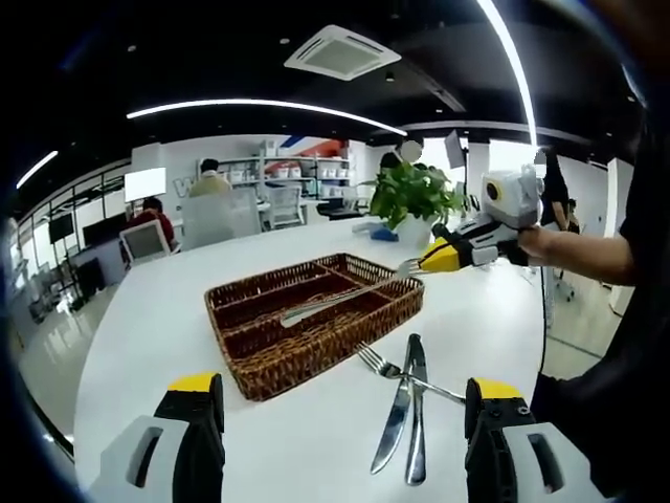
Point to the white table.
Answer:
(147, 326)

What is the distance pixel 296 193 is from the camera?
2.796 m

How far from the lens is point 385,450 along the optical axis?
16.3 cm

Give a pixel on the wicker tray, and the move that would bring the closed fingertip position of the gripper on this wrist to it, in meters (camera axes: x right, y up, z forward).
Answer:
(313, 320), offset (-0.052, -0.029, 0.224)

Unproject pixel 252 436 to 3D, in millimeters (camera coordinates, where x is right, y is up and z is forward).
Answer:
(-99, -173, 168)

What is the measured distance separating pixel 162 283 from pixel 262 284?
39.4cm

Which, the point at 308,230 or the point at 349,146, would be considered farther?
the point at 349,146

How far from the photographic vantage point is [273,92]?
262.0 cm

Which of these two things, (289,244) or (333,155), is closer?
(289,244)

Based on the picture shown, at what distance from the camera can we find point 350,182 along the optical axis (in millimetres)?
5442

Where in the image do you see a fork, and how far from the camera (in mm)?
[393, 372], 261 mm

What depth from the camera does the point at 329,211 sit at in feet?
7.403

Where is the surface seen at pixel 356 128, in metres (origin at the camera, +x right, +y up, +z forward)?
(0.235, 3.593, 4.715)

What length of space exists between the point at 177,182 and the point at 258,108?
2.135 metres

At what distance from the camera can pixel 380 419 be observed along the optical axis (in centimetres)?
19.9

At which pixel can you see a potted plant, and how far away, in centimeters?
(414, 194), 70.5 centimeters

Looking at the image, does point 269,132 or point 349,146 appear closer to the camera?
point 269,132

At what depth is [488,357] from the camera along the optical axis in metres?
0.267

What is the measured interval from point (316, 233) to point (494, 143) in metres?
5.217

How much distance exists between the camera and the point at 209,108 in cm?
264.2

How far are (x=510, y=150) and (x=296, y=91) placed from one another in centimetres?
458.7
